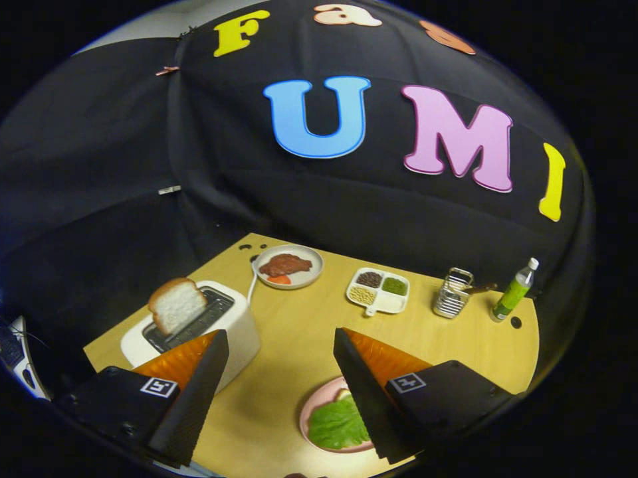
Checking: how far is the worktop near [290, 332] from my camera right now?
0.441 metres

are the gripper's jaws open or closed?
the gripper's jaws are open, with a gap between them.

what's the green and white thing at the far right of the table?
a bottle

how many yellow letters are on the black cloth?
two

